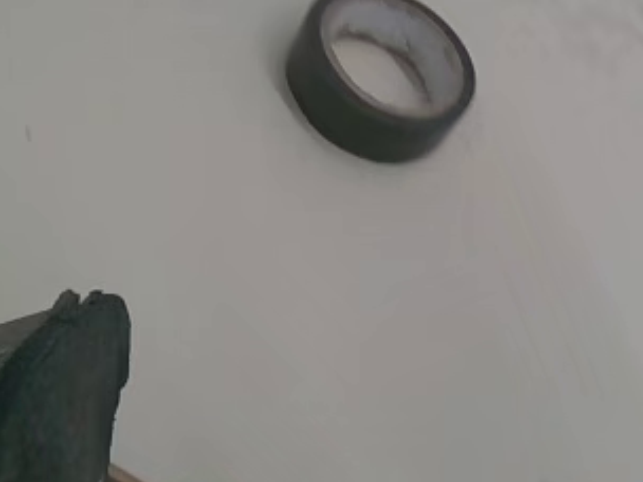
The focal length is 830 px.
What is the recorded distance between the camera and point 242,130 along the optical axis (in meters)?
0.213

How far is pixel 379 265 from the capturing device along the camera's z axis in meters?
0.208

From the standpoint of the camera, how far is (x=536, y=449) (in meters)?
0.198

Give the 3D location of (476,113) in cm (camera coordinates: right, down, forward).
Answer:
(4.6, -3.9, 24.7)

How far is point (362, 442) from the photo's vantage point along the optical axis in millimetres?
184

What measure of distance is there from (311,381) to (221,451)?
1.02 inches

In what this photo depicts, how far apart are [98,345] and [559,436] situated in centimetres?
14.1

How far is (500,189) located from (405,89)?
39mm

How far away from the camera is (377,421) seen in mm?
187

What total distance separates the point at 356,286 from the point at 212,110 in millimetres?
58

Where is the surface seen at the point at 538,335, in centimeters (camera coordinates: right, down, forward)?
(5.6, 2.4, 21.3)

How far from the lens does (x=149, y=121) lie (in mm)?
204

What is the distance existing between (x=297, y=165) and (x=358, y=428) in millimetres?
68

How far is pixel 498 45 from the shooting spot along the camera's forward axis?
26.7 centimetres

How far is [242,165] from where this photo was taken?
0.207 metres

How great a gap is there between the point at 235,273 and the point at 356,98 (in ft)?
0.189

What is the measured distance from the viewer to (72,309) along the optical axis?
0.089m

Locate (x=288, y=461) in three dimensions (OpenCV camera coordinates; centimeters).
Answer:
(-0.7, 4.6, 17.6)
